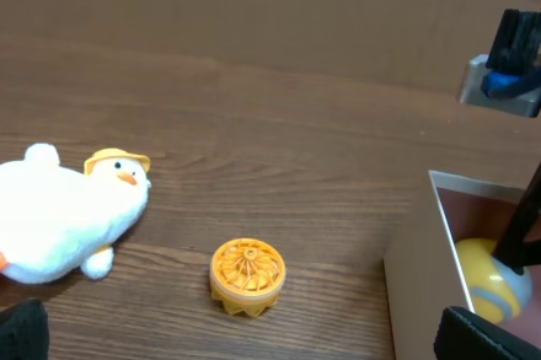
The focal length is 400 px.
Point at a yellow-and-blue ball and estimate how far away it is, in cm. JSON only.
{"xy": [498, 288], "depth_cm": 24.8}
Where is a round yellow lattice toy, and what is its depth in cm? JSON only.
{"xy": [247, 263], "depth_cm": 27.4}
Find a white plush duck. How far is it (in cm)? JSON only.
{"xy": [42, 218], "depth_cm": 23.6}
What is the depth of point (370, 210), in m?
0.371
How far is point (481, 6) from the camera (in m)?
0.530
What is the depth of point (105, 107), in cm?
45.3
